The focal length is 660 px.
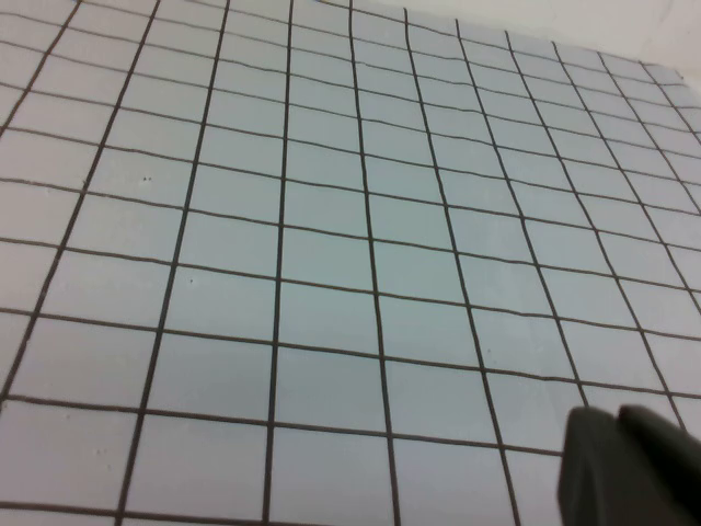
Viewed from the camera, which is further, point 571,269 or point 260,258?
point 571,269

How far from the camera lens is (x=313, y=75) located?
1.568 ft

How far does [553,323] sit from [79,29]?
351 mm

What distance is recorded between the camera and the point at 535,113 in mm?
526

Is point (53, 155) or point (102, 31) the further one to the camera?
point (102, 31)

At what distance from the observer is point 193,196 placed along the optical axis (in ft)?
1.162

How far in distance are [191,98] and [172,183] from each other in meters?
0.087

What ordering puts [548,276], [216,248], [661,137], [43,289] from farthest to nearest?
[661,137]
[548,276]
[216,248]
[43,289]

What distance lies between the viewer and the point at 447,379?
12.30 inches

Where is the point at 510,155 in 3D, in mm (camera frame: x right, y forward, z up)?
(115, 472, 87)

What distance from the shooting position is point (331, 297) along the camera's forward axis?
0.330 m

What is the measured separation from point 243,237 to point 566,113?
0.324 metres

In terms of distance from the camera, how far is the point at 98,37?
17.20 inches

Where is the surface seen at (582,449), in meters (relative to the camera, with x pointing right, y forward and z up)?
(0.037, 0.105, -0.027)

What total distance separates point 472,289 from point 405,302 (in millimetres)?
43

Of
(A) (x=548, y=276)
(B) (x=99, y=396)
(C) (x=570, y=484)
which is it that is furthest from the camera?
(A) (x=548, y=276)

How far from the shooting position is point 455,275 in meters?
0.366

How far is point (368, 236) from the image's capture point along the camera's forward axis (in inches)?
14.59

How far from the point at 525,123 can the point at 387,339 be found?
0.883 ft

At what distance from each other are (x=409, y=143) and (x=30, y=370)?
28.1 cm

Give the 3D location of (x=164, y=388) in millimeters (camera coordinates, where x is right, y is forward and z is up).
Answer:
(-74, 270, -45)

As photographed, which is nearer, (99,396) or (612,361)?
(99,396)

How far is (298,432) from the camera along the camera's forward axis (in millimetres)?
272
